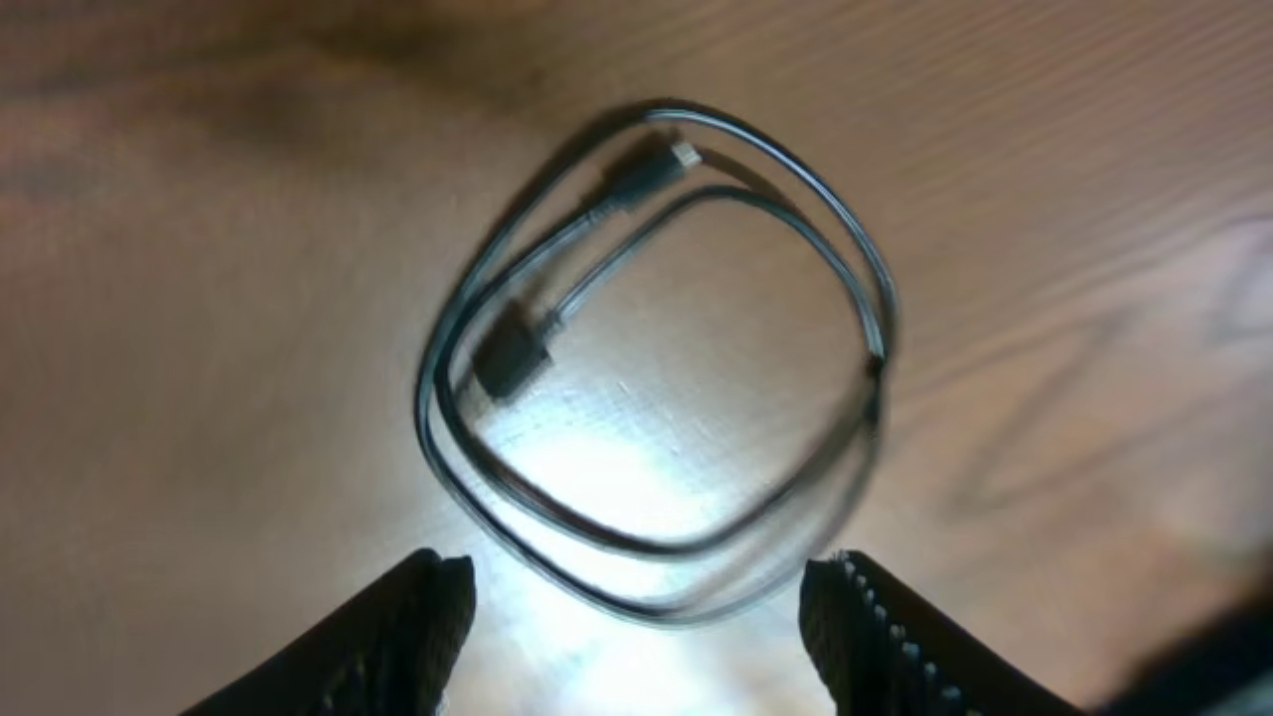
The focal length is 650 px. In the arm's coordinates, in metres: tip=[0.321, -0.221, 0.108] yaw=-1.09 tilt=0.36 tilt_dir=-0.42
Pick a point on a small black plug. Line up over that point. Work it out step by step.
Small black plug: pixel (510, 357)
Where the gripper would land: (533, 382)
Gap right in the image ~ -0.007 m
Gap up in the image ~ 0.008 m
Image right, in the arm's axes = (cos(yaw), sin(yaw)) = (cos(-1.09), sin(-1.09)) = (0.462, -0.887)
Image up, in the arm's axes = (-sin(yaw), cos(yaw)) = (0.887, 0.462)
Move = gap right * image right + gap up * image up = -0.007 * (0.462, -0.887) + 0.008 * (0.887, 0.462) = (0.004, 0.010) m
New position = tip + move = (0.321, -0.221) + (0.004, 0.010) = (0.325, -0.211) m
Distance to move = sqrt(0.004**2 + 0.010**2) = 0.011 m
Lined up to begin with (within 0.02 m)? 0.011 < 0.02, so yes
